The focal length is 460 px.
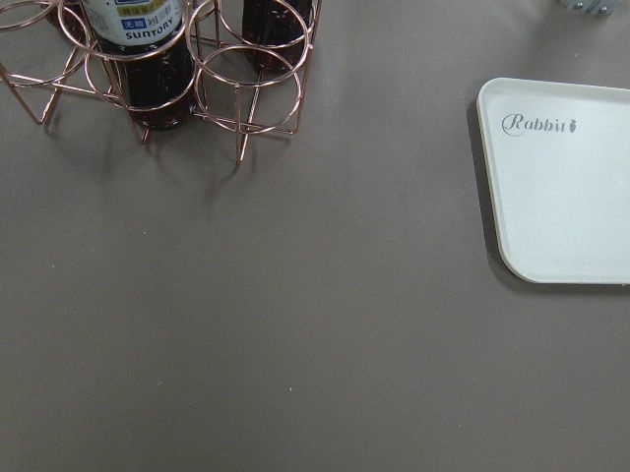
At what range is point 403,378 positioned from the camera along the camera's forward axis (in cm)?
37.6

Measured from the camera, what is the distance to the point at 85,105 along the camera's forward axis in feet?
1.357

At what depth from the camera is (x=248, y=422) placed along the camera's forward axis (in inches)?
13.71

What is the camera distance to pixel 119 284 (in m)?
0.367

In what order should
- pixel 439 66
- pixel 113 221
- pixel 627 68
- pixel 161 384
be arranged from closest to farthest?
pixel 161 384
pixel 113 221
pixel 439 66
pixel 627 68

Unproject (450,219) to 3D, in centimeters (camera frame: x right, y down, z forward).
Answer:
(12.6, -1.8, 42.9)

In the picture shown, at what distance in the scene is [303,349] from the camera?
37.1 cm

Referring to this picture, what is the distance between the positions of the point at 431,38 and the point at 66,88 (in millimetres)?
370

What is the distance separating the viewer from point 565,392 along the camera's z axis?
15.38 inches

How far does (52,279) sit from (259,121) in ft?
0.730

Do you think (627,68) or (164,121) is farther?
(627,68)

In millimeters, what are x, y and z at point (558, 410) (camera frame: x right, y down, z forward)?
(205, 145, 385)

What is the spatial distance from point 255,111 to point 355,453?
31.1cm

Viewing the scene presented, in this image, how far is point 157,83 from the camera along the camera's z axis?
0.352 m

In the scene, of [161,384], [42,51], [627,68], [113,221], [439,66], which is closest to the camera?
[161,384]

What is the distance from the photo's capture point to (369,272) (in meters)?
0.401

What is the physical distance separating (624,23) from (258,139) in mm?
475

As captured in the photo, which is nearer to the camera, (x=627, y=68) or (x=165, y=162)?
(x=165, y=162)

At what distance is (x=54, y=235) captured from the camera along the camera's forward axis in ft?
1.221

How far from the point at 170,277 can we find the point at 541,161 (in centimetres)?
37.5

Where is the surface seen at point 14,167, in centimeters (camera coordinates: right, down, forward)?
(-25.4, -6.0, 38.6)

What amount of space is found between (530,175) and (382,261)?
18.2 centimetres
